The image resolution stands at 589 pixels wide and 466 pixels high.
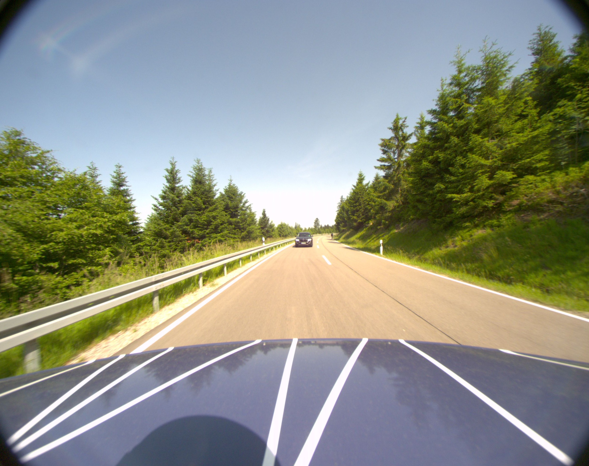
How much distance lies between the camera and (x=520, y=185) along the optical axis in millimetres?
9607

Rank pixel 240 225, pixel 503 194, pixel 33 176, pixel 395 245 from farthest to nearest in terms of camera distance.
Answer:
pixel 240 225 → pixel 395 245 → pixel 503 194 → pixel 33 176

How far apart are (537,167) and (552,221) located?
10.6ft

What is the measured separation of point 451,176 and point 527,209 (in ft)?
14.3

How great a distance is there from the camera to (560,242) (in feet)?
22.6

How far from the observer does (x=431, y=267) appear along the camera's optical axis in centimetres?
971

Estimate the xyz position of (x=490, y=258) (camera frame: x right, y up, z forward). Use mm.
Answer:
(7948, -928, 8416)

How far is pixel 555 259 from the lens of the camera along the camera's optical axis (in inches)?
257

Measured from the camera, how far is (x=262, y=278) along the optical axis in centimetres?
775

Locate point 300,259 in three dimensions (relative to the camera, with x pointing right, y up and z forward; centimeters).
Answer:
(27, -153, 1281)

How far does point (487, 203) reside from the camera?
1008 centimetres

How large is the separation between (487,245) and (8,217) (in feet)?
57.5

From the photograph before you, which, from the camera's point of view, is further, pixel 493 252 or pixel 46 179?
pixel 46 179

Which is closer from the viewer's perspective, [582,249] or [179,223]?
[582,249]

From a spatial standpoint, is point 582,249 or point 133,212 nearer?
point 582,249

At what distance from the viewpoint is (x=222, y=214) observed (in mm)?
21549

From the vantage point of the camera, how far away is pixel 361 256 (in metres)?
14.3

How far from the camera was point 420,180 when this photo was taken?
13820 mm

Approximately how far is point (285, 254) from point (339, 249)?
561cm

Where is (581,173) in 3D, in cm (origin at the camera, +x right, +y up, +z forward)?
(1109, 238, 801)

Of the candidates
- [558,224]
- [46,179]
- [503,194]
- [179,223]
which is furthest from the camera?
[179,223]

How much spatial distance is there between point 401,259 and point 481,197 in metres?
5.06

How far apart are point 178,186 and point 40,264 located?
48.1ft
